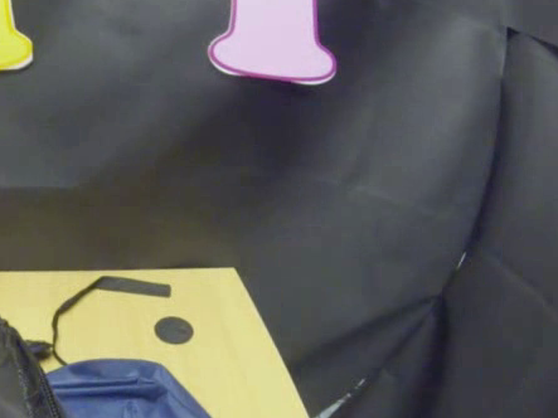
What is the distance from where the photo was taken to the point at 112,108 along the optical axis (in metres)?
0.493

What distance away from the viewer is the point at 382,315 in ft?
2.596

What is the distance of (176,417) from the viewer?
1.210 feet

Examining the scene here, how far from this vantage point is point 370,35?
568 millimetres

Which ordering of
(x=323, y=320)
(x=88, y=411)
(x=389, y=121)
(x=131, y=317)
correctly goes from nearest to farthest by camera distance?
(x=88, y=411) → (x=131, y=317) → (x=389, y=121) → (x=323, y=320)

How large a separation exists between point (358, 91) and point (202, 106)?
0.233 meters

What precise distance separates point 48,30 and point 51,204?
10.98 inches

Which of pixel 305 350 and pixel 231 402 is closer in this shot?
pixel 231 402

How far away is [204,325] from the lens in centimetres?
57.0

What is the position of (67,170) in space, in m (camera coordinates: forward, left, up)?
(0.503, 0.274, 0.067)

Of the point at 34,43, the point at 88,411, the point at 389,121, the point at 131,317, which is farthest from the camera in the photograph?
the point at 389,121

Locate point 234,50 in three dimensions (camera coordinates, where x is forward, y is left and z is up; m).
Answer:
(0.511, 0.033, 0.230)

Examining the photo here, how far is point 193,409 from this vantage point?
0.384 meters

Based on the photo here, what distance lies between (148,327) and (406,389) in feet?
1.889

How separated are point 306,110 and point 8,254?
0.516m

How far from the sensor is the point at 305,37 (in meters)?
0.528

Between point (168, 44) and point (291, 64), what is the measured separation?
0.527 feet

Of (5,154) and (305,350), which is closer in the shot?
(5,154)

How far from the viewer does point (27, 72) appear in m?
0.436

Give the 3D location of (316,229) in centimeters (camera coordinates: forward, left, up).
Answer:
(67.5, -6.1, -3.4)

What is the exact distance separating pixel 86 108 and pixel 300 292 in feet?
1.578

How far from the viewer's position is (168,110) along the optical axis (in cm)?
51.8

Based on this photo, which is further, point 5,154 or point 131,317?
point 131,317
